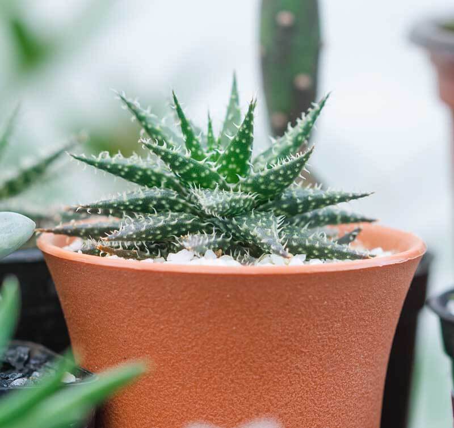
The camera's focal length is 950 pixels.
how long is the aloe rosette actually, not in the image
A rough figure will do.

8 centimeters

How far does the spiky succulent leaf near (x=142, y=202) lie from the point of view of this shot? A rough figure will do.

24 centimeters

